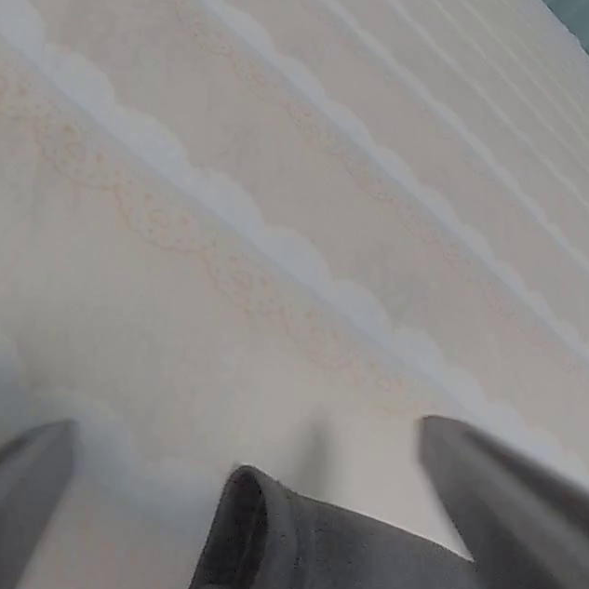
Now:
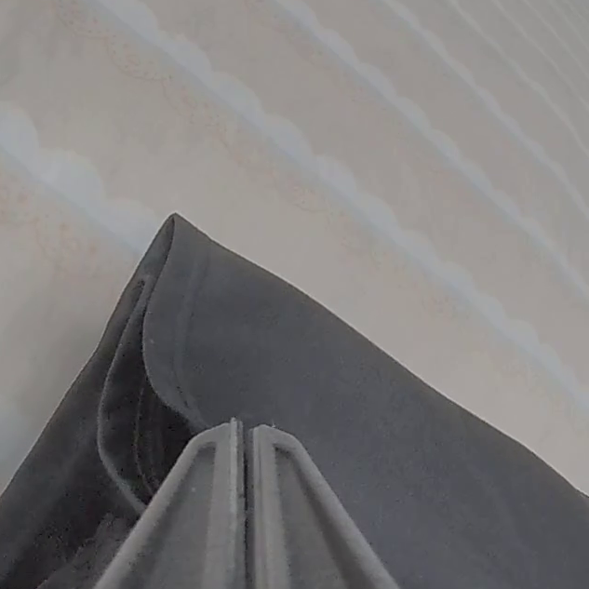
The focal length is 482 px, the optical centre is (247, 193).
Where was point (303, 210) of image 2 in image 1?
[393, 414]
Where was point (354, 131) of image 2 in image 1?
[430, 284]
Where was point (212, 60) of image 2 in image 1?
[263, 210]
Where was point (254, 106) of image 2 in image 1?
[321, 272]
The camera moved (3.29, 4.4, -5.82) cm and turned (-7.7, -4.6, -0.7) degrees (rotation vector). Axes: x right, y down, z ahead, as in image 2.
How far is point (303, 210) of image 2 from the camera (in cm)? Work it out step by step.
In image 1: (393, 414)
Lens distortion: too large to triangulate
Estimated depth: about 20.3 cm
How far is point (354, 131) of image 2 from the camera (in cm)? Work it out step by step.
In image 1: (430, 284)
Lens distortion: too large to triangulate
Estimated depth: about 23.8 cm
